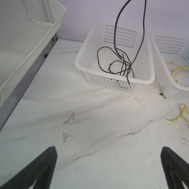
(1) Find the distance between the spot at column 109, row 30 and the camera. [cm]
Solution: 53.3 centimetres
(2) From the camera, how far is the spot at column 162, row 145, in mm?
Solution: 304 millimetres
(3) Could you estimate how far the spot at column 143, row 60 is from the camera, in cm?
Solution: 42.5 centimetres
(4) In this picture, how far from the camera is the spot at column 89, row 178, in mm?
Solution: 271 millimetres
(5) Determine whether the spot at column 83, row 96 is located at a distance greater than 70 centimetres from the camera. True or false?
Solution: False
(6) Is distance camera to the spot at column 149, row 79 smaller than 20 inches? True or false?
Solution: True
